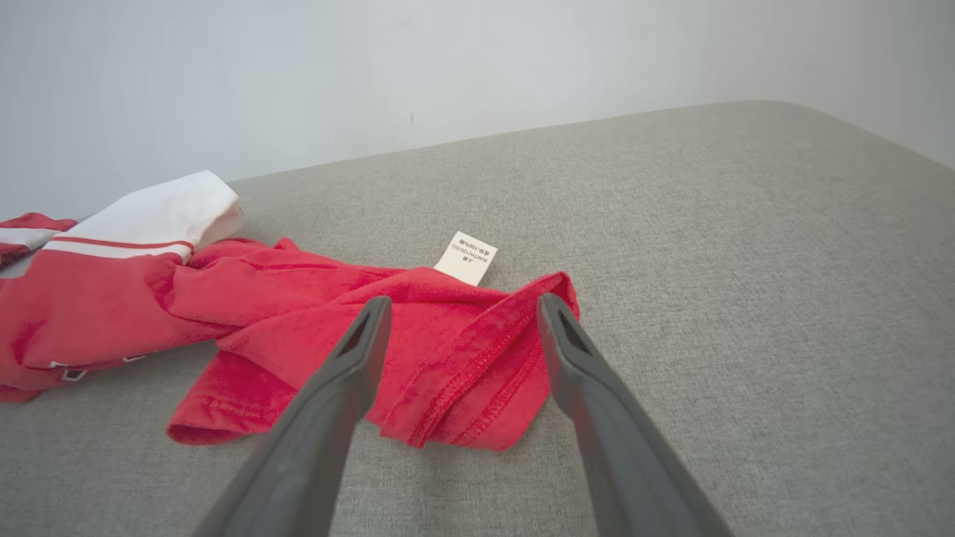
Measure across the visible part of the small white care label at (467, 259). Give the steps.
Physical size ≈ 2.5 cm
Opposite edges: (447, 249), (487, 269)
Apparent size = √((487 − 447)² + (269 − 249)²) = 45 px
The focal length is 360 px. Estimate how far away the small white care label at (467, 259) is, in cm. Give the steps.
Depth = focal length × physical size ÷ apparent size = 360 × 2.5 ÷ 45 = 20.0 cm
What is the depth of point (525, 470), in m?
0.15
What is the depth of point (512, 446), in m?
0.15
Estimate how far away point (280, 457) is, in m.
0.06
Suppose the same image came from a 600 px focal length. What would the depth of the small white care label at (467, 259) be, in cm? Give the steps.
Depth = focal length × physical size ÷ apparent size = 600 × 2.5 ÷ 45 = 33.3 cm
